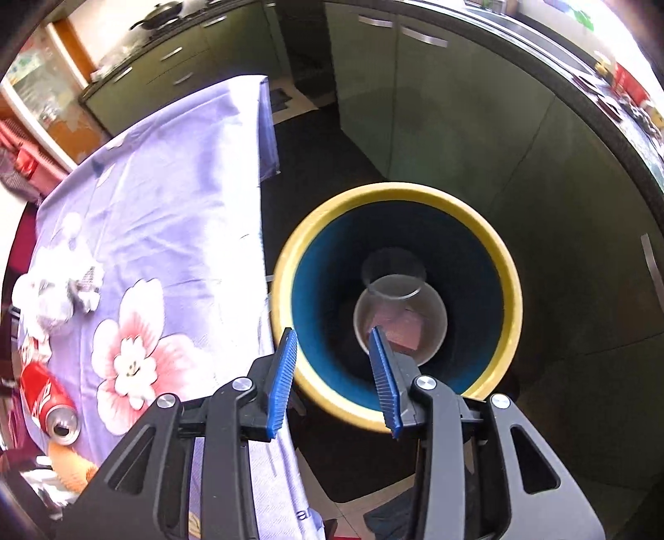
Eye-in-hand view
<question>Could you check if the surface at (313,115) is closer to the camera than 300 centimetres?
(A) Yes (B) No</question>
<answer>A</answer>
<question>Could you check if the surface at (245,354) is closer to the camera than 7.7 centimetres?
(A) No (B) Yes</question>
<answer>A</answer>
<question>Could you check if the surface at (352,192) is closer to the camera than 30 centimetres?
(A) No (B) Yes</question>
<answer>B</answer>
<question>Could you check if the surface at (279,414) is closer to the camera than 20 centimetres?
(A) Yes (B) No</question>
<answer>A</answer>
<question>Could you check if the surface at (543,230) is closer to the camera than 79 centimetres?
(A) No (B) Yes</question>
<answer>B</answer>
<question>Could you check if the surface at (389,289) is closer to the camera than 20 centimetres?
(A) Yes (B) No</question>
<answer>B</answer>
